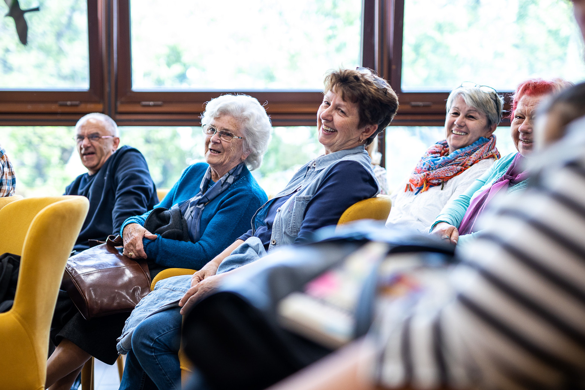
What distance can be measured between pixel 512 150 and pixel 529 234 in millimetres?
4081

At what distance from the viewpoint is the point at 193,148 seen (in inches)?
158

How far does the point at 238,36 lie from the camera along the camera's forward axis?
13.2 ft

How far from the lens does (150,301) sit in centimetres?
192

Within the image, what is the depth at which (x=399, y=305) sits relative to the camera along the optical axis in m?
0.47

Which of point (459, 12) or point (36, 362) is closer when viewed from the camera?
point (36, 362)

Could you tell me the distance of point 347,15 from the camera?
13.4 ft

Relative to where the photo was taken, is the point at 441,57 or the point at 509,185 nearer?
the point at 509,185

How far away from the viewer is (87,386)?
2.16 metres

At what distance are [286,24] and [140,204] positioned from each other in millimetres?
1889

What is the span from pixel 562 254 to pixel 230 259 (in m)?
1.59

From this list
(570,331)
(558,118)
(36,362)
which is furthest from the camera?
(36,362)

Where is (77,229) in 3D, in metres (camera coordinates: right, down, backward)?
(-0.62, 0.10, -1.59)

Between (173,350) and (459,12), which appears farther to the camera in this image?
(459,12)

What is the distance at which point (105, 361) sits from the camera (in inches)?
83.8

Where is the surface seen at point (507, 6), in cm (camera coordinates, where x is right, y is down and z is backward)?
(151, -132, -411)

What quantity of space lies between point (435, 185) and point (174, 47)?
2.13 meters

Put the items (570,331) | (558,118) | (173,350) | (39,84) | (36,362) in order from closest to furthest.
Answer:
(570,331) < (558,118) < (36,362) < (173,350) < (39,84)

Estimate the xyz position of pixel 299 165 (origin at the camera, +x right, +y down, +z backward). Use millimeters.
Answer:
(45, -209, -4084)

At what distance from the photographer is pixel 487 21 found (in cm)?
411

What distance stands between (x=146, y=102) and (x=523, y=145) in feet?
8.28

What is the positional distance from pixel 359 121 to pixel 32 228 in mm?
1212

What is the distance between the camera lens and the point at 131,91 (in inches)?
154
